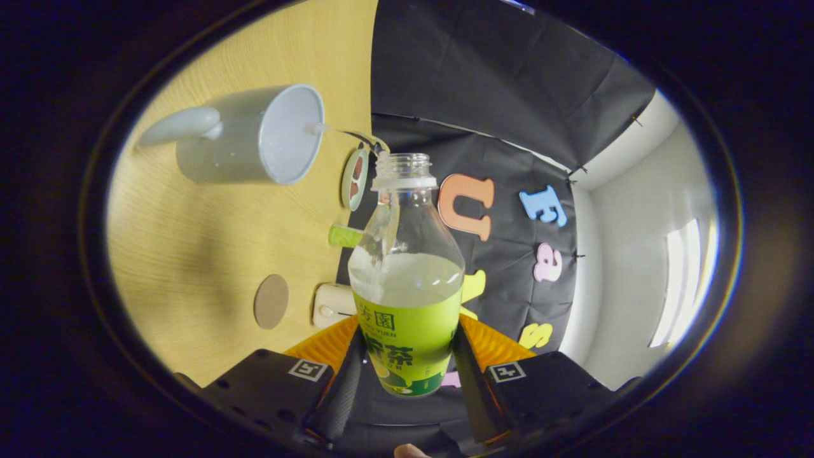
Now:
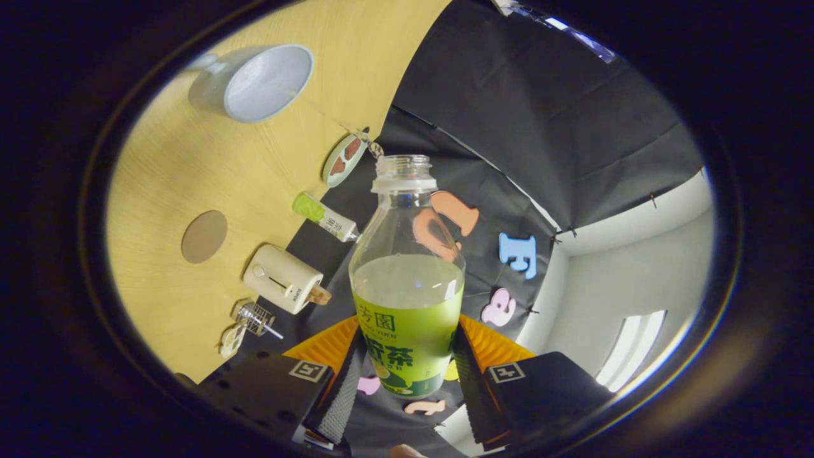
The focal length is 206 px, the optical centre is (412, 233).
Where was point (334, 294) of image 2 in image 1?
hidden
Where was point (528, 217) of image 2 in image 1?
[537, 169]
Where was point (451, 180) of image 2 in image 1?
[455, 161]
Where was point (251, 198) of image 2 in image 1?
[295, 247]
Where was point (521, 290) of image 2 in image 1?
[560, 239]
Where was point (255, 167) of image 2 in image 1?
[288, 219]
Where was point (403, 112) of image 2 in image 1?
[384, 116]
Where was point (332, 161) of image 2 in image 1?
[346, 186]
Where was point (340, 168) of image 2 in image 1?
[354, 189]
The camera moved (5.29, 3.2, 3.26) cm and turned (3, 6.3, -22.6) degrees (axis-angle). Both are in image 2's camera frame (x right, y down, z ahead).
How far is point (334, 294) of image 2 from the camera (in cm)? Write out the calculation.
In image 1: hidden, so can't triangulate
Depth ≈ 74.6 cm
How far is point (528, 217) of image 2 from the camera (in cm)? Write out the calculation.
In image 1: (537, 169)
Lens distortion: too large to triangulate
Depth ≈ 114.5 cm
